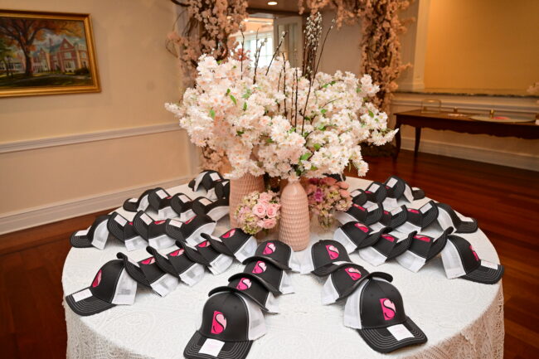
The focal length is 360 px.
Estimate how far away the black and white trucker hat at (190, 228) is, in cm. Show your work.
Endpoints: (166, 232), (216, 224)
Physical size ≈ 20.2 cm
Size in pixels = sqrt((216 - 166)^2 + (232 - 224)^2) = 51 px
Distance = focal length * physical size / size in pixels = 360 * 20.2 / 51 = 142.6 cm
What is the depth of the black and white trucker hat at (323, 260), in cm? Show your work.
Endpoints: (303, 261), (351, 261)
Physical size ≈ 15.9 cm
Size in pixels = 351 - 303 = 48 px
Distance = focal length * physical size / size in pixels = 360 * 15.9 / 48 = 119.2 cm
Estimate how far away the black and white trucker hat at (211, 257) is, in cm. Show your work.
Endpoints: (199, 242), (227, 270)
Physical size ≈ 13.1 cm
Size in pixels = sqrt((227 - 199)^2 + (270 - 242)^2) = 40 px
Distance = focal length * physical size / size in pixels = 360 * 13.1 / 40 = 117.9 cm
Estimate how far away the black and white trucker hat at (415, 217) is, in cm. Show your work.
Endpoints: (398, 228), (436, 218)
Physical size ≈ 16.2 cm
Size in pixels = sqrt((436 - 398)^2 + (228 - 218)^2) = 39 px
Distance = focal length * physical size / size in pixels = 360 * 16.2 / 39 = 149.5 cm
